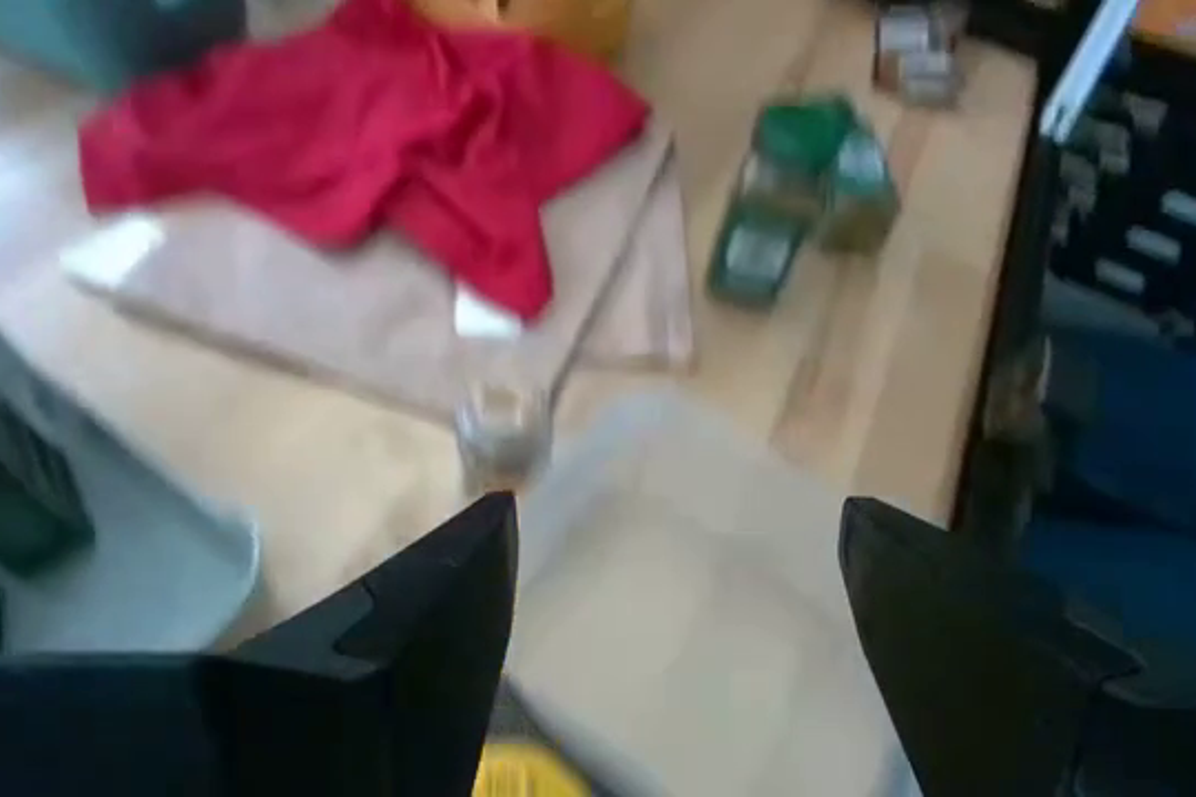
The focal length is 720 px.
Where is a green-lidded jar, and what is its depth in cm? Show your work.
Position in the image: (800, 129)
Opposite edges: (739, 303), (812, 103)
Apparent span = √((812 - 739)² + (303 - 103)²) = 213 px
True span ≈ 10.9 cm
Distance from the camera = focal length · true span / apparent span = 720 · 10.9 / 213 = 36.8 cm
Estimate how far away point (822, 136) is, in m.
0.337
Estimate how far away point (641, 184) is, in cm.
45.6
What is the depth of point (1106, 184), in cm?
66.5
